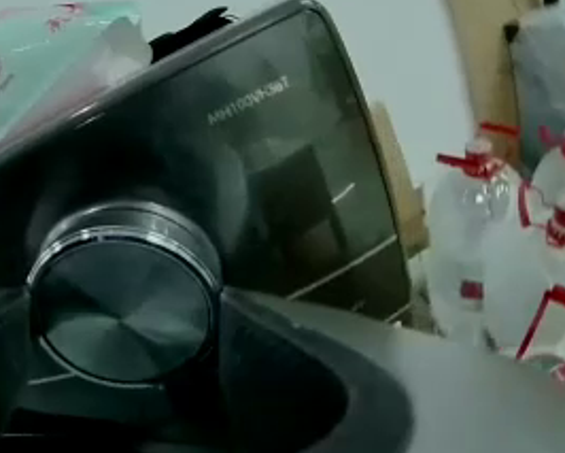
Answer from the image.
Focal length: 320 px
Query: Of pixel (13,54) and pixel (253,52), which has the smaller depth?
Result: Pixel (253,52)
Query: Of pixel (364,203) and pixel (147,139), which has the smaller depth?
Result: Pixel (147,139)
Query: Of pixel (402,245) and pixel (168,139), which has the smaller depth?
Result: Pixel (168,139)
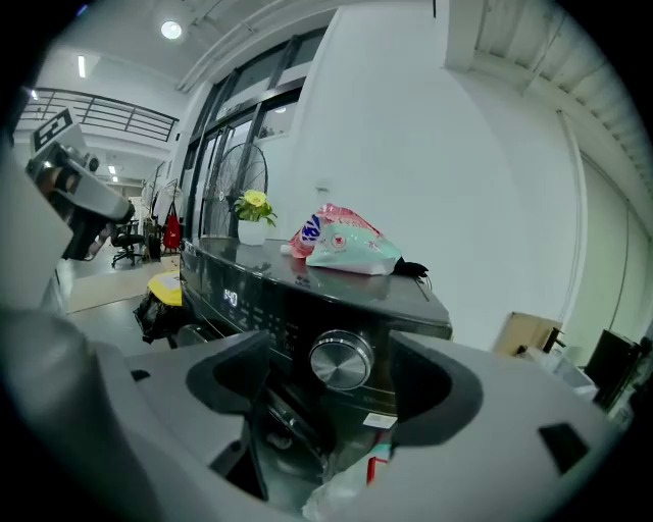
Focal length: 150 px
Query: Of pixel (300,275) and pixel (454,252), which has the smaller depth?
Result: Pixel (300,275)
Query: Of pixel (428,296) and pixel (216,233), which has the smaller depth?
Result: Pixel (428,296)
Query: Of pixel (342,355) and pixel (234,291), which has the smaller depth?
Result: Pixel (342,355)
